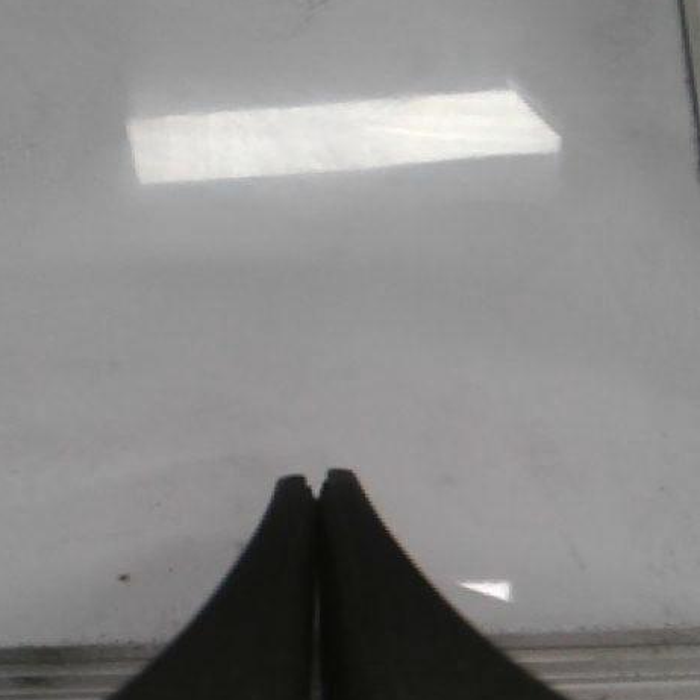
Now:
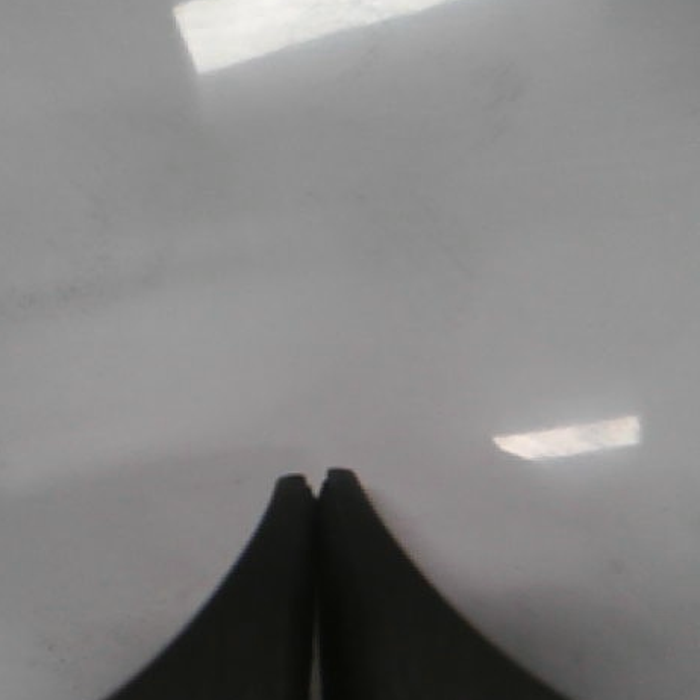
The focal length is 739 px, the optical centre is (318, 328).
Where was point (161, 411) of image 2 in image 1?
[56, 293]
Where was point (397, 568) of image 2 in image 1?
on the gripper
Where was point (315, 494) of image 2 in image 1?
on the gripper
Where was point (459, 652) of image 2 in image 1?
on the gripper
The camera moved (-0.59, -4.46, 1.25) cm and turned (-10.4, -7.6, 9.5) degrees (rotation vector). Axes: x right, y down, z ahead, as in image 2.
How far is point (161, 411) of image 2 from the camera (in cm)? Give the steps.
Same point in image 1: (56, 293)
Lens distortion: small
Without the rotation = (56, 293) rotated by (10.4, 7.6, -9.5) degrees = (145, 196)
Parallax in y = 196 − 411 = -215 px
Pixels from centre = 196 − 328 = -132 px
Depth = (focal length × move down − pixels from centre × move ahead) / parallax = (739 × (-4.46) − (-132) × 1.25) / (-215) = (-3295.94 − (-165)) / (-215) = -3130.94 / (-215) = 14.6 cm
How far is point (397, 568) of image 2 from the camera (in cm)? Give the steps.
Same point in image 1: it moves with the camera, so can't triangulate
Depth by eye ≈ 8.5 cm
